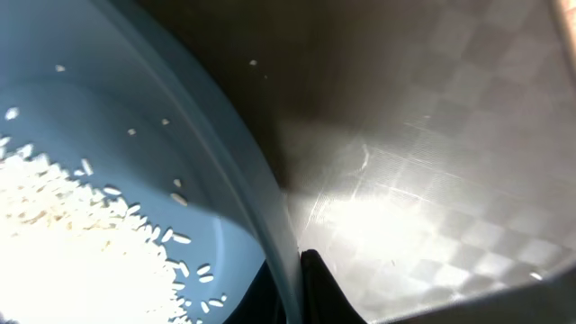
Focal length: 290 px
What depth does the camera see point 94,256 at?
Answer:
roughly 4.5 inches
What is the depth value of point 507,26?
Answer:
roughly 3.6 inches
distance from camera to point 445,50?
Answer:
roughly 3.7 inches
